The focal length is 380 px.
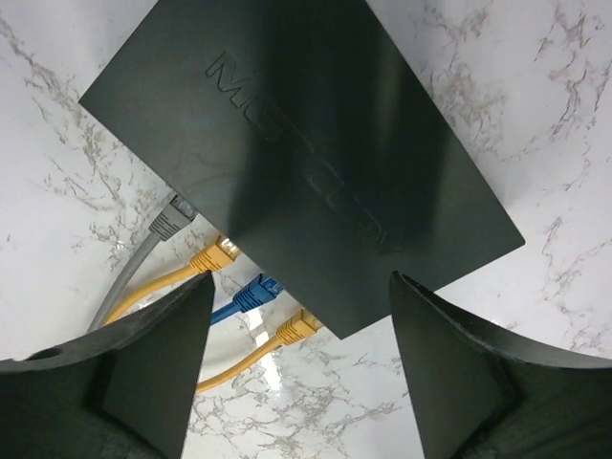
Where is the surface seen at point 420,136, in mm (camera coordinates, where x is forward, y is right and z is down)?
(136, 42, -34)

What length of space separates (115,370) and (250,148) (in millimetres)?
92

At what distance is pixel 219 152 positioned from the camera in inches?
5.66

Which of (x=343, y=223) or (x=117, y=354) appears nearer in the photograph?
(x=117, y=354)

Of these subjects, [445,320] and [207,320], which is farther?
[207,320]

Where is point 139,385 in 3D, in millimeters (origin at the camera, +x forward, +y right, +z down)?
(84, -38, 35)

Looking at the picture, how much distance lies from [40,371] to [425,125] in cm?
12.8

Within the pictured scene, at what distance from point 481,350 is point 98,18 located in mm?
172

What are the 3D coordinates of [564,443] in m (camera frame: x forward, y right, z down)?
(0.055, 0.039, 0.032)

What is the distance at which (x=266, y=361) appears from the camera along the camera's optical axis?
24.7 centimetres

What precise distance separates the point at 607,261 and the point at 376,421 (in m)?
0.183

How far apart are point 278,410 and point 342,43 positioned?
250mm

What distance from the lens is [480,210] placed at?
150 mm

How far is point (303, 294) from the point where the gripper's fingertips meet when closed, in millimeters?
32

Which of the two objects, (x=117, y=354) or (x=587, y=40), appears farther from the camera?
(x=587, y=40)

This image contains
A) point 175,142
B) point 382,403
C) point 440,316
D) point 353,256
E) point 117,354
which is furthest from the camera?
point 382,403

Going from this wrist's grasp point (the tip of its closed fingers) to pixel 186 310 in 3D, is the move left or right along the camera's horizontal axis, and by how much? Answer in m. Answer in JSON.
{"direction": "left", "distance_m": 0.035}

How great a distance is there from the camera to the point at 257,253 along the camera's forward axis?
0.168 meters

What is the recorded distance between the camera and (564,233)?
18.2 centimetres

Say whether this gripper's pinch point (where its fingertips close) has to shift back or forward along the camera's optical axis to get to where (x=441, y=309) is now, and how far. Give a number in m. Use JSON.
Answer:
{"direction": "back", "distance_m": 0.046}

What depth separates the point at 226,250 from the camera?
17.9 centimetres

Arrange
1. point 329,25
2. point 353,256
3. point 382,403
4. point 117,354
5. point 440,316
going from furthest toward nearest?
1. point 382,403
2. point 353,256
3. point 329,25
4. point 440,316
5. point 117,354

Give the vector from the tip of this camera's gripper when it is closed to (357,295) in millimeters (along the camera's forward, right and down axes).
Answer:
(29, 27, 10)

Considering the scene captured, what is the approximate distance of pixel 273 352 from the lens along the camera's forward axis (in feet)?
0.788

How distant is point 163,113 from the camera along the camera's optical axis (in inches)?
5.38

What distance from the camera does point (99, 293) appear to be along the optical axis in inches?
8.76

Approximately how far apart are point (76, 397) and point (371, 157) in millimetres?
116
